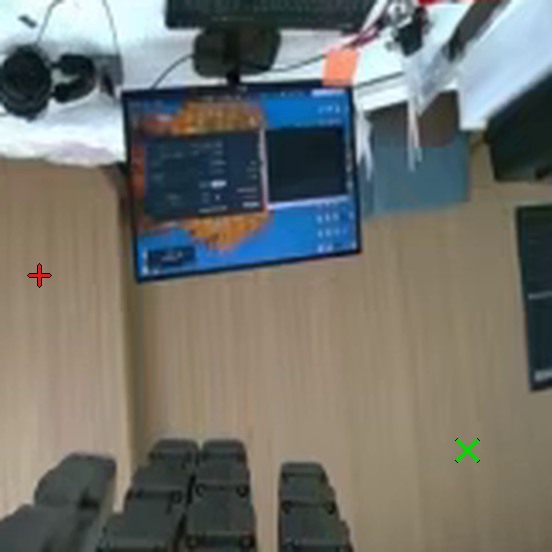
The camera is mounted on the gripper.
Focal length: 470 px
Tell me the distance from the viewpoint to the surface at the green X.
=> 2.90 meters, roughly.
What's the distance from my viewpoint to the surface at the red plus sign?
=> Roughly 2.51 meters.
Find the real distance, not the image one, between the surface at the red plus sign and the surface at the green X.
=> 2.60 meters
